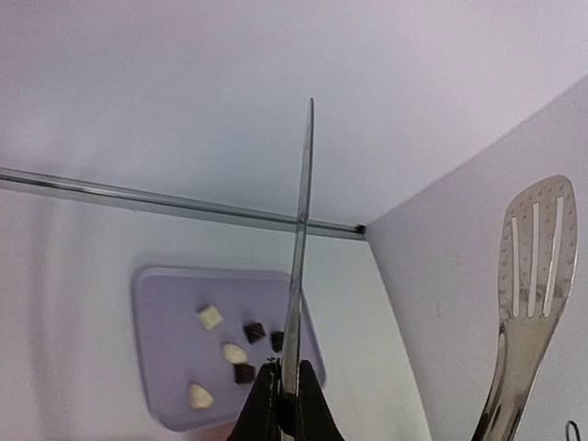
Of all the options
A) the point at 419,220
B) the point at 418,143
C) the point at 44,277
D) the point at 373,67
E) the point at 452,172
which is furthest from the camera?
the point at 419,220

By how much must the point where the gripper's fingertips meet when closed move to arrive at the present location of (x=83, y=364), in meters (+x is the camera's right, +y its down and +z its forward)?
(-0.229, 0.116, 0.183)

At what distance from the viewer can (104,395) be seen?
27.3 centimetres

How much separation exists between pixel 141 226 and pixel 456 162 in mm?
712

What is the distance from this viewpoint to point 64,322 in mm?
284

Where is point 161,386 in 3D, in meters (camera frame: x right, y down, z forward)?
(-0.151, 0.209, 0.322)

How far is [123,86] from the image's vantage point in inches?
11.64

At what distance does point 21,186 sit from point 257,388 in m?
0.43

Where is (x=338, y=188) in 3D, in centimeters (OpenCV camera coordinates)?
(11.3, -5.6, 65.3)

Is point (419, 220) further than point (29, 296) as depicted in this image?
Yes

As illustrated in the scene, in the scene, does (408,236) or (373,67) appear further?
(408,236)

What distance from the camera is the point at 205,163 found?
460 millimetres

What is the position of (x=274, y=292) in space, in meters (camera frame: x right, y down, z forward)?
(-0.019, 0.133, 0.529)

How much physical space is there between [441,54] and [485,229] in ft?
1.53

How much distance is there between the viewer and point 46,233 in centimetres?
31.6

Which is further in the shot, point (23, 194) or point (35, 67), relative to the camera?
point (23, 194)

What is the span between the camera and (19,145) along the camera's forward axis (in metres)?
0.30

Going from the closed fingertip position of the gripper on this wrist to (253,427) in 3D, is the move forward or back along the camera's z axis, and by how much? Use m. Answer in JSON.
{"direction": "back", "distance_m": 0.034}

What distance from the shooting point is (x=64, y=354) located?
0.27 meters

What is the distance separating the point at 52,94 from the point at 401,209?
822 mm

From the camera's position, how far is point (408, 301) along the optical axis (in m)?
0.77

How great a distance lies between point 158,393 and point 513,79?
766 mm

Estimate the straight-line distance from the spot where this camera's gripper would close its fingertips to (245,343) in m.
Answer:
0.38

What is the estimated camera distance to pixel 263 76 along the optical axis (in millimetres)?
347

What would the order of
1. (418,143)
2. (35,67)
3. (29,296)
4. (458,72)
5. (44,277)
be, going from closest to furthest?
(35,67) < (29,296) < (44,277) < (458,72) < (418,143)

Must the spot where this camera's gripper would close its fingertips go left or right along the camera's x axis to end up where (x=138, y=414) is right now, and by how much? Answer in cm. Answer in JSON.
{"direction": "left", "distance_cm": 17.1}

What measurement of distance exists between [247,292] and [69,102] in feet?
1.24
